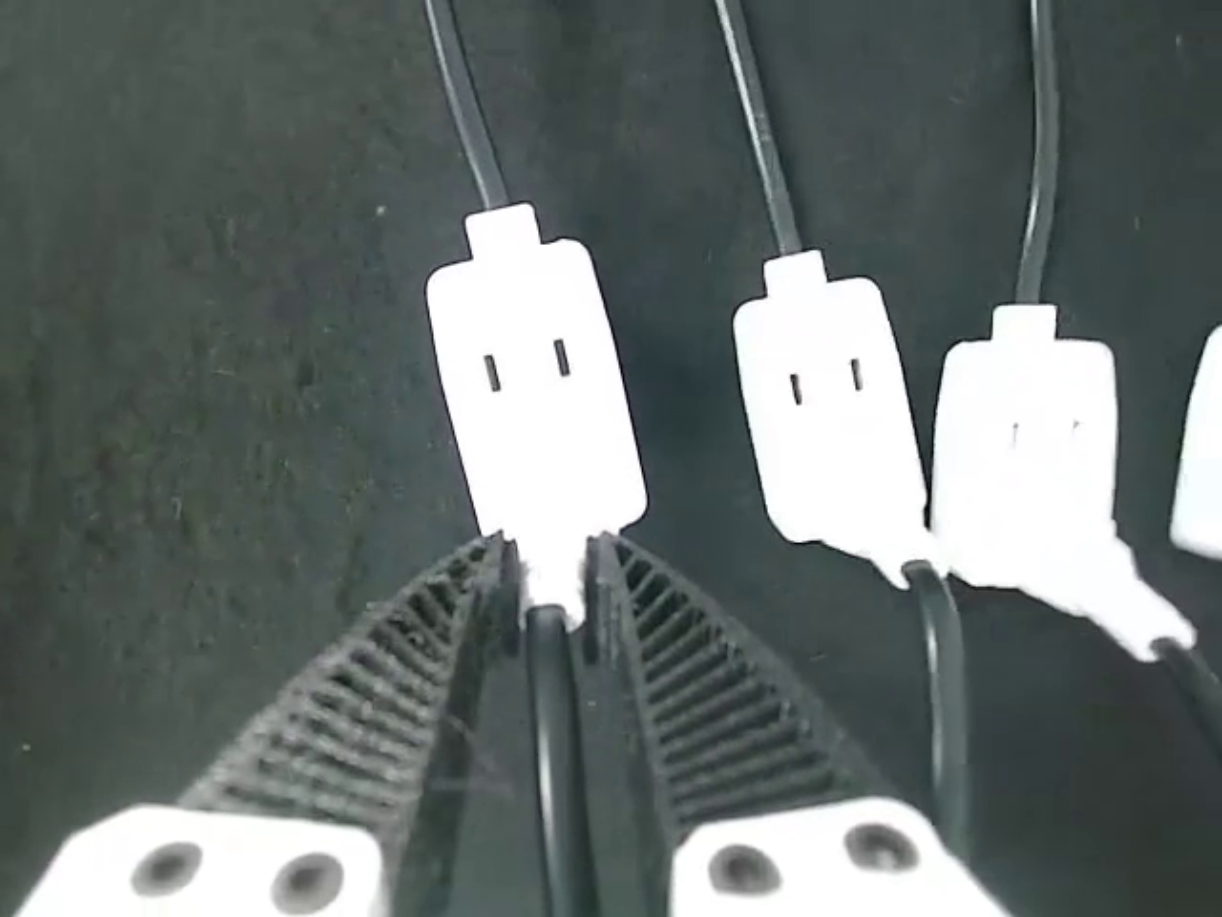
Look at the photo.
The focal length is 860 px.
| the white two-prong plug at pixel <556, 587> long side (millimeters) | 62 |
| measured distance the white outlet socket at pixel <537, 409> to the white two-prong plug at pixel <556, 587> (millimeters) | 29 |
| the white two-prong plug at pixel <556, 587> grasp width (millimeters) | 28 |
